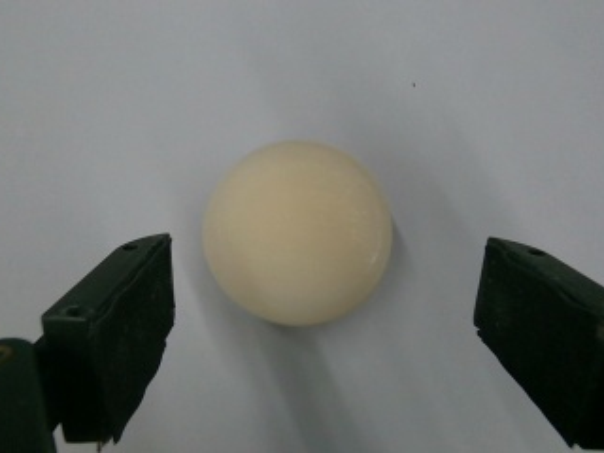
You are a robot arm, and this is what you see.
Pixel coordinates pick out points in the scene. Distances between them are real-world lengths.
The spot at 100,248 is how far from the spot at 370,308? No need to be exact. Answer in a sentence.
The distance from the spot at 370,308 to the spot at 100,248 is 0.11 m.
Checking: how far is the spot at 470,133 from my camera right now? No need to be exact. Answer in a sentence.
The camera is separated from the spot at 470,133 by 0.19 m.
How far away does the spot at 489,378 sit from the point where this was shot? No need to be exact. Answer in a sentence.
From the viewpoint of this photo, the spot at 489,378 is 0.17 m away.
